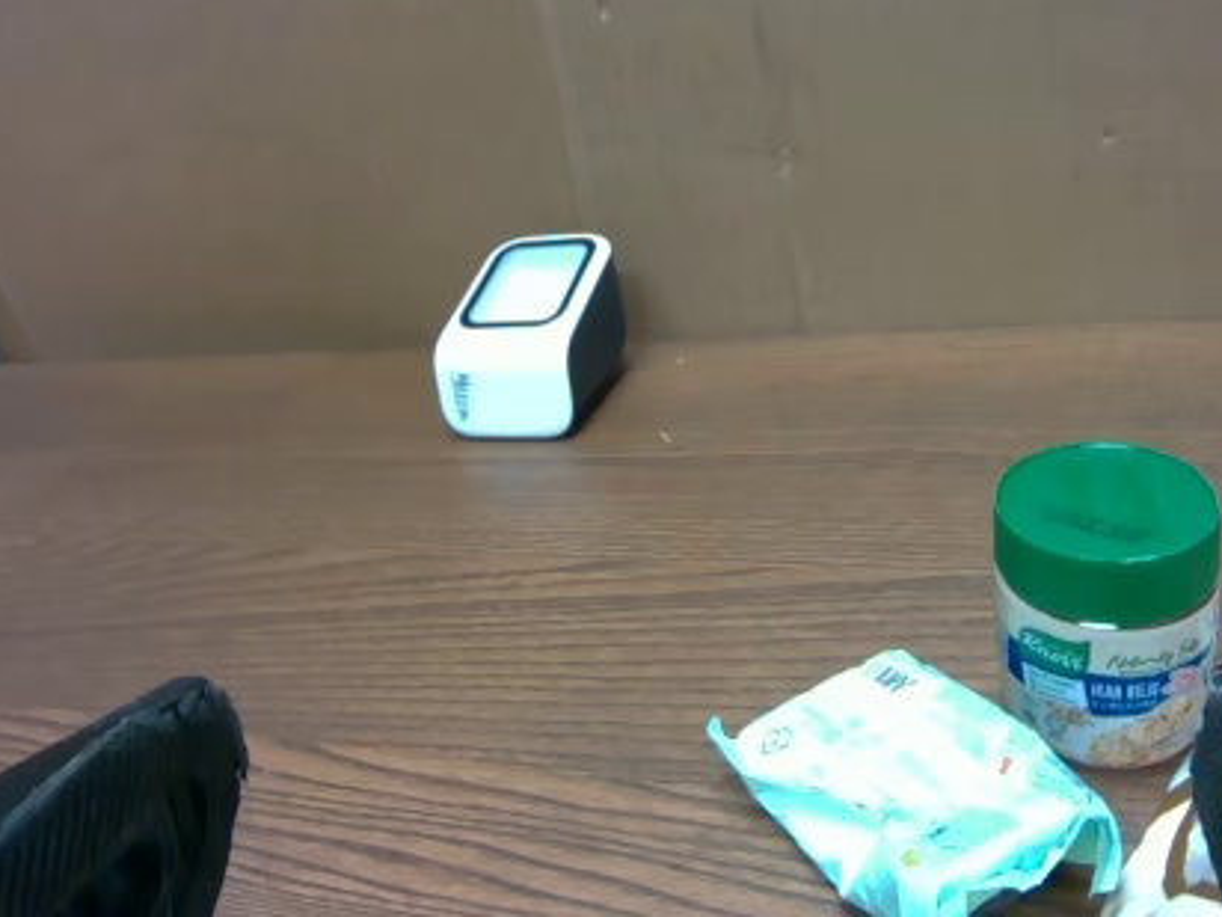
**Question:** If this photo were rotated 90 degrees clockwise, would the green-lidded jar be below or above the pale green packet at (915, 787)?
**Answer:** below

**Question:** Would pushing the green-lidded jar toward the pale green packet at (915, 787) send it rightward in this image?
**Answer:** no

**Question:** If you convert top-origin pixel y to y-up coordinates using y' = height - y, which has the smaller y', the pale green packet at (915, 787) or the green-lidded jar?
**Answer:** the pale green packet

